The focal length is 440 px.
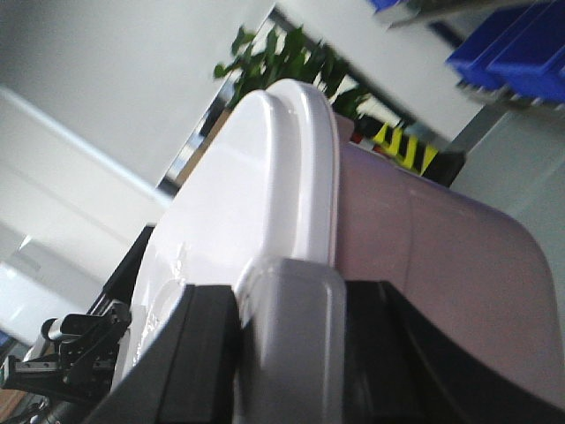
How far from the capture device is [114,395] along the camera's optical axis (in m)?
0.074

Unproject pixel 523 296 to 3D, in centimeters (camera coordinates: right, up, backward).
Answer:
(9.9, -4.0, -18.1)

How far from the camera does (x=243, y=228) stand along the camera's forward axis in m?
0.155

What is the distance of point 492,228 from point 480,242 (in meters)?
0.015

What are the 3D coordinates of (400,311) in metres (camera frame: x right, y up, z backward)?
(0.026, -0.025, -0.096)

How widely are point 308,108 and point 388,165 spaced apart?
0.135 feet

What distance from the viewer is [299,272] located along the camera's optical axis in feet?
0.365

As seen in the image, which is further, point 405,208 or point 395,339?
point 405,208

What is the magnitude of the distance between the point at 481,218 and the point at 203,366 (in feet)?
0.496

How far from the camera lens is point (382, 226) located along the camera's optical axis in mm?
154

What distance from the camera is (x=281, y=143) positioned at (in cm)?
15.2

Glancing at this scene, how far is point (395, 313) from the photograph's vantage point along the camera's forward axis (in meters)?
0.096

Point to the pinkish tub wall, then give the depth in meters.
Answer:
[424, 256], 0.163 meters

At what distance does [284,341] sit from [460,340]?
0.301ft

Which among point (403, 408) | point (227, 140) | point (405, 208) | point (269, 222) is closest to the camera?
point (403, 408)

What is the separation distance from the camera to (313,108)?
16.3 cm

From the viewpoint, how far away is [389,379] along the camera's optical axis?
79mm

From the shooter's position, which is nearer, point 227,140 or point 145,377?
point 145,377
